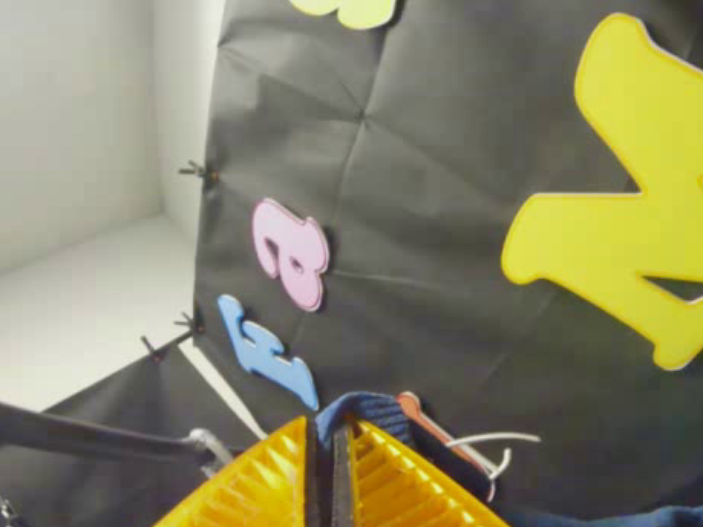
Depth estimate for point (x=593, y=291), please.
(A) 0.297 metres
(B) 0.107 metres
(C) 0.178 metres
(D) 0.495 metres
D
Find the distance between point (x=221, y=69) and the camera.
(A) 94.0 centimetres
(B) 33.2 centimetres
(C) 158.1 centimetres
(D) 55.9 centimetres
A
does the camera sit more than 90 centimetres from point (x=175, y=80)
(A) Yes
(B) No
A
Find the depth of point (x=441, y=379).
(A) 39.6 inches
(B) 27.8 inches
B
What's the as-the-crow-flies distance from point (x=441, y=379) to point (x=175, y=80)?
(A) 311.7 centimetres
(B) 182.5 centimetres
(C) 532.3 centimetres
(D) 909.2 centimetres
B
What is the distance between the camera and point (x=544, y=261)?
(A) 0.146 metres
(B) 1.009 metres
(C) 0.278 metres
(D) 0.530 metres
D
